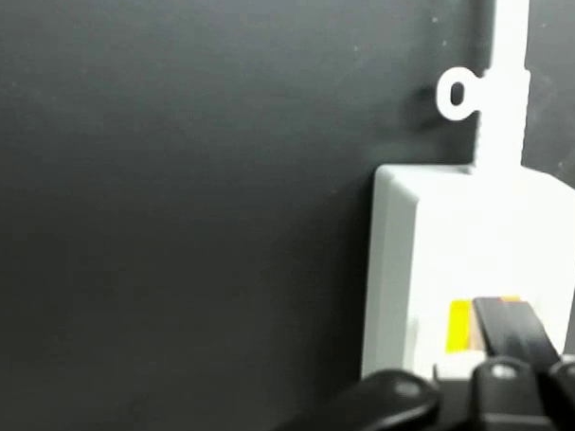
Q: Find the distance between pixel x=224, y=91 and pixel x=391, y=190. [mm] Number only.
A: 53
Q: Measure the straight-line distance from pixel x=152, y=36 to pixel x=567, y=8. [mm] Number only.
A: 120
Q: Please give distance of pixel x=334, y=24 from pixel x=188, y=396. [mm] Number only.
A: 119
